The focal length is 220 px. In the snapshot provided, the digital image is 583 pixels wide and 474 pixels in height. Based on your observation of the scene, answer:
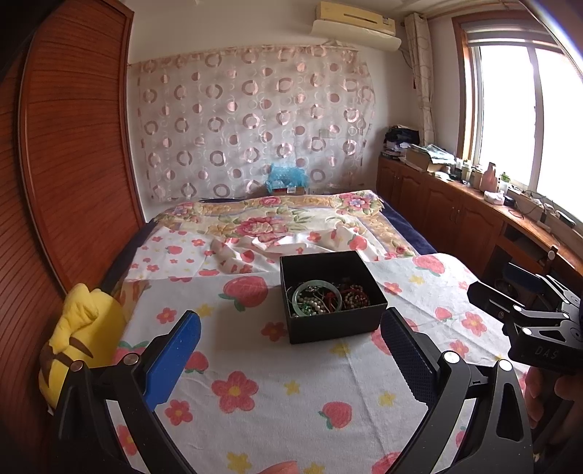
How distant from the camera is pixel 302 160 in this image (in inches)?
78.53

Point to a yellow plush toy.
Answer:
(78,339)

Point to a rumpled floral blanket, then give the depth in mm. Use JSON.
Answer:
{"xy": [277, 226], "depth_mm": 1150}

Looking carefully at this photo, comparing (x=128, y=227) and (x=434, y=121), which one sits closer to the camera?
(x=128, y=227)

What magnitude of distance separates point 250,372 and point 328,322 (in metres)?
0.112

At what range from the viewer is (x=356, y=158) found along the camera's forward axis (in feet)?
6.564

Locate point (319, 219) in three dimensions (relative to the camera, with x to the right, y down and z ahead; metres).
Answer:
(0.154, -0.157, 1.212)

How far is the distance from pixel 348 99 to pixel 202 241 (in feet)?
5.841

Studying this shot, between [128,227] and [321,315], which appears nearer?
[321,315]

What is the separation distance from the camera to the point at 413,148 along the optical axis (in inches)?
59.88

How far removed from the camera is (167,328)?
0.926ft

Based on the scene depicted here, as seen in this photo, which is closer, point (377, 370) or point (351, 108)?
point (377, 370)

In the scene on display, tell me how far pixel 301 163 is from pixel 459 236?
4.908ft

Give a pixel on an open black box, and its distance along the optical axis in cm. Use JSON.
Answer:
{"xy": [333, 325], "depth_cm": 25.8}

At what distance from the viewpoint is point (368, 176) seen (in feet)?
7.017

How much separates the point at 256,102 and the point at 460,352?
2.064m

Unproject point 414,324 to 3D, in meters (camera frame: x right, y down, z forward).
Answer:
(0.185, 0.115, 0.287)

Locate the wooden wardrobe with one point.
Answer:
(66, 146)

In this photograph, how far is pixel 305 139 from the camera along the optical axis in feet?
6.213

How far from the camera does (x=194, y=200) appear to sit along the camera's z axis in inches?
78.16

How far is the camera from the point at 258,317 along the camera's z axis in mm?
312
